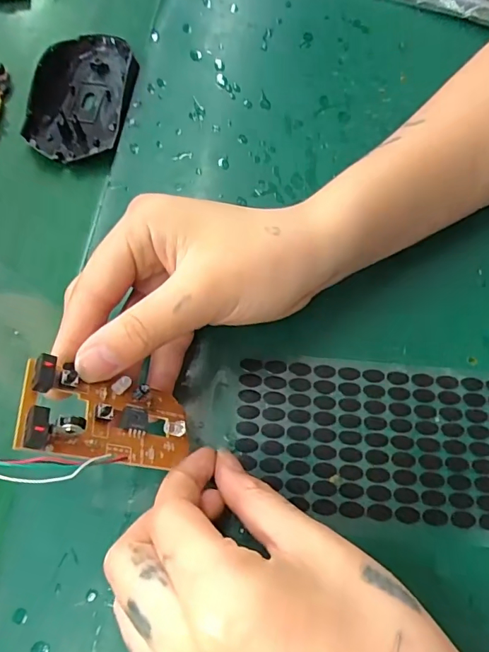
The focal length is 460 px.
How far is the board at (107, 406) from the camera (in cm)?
18.1
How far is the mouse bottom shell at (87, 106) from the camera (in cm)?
31.4
